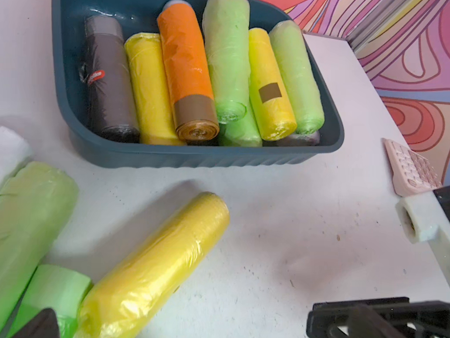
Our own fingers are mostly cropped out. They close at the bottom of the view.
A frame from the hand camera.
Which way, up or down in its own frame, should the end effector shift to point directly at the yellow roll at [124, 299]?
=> down
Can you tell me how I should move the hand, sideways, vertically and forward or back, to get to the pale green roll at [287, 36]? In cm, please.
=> right 12cm / up 5cm / forward 36cm
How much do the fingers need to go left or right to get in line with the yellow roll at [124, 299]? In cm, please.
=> left 6cm
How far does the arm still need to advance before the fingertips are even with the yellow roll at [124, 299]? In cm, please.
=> 9cm
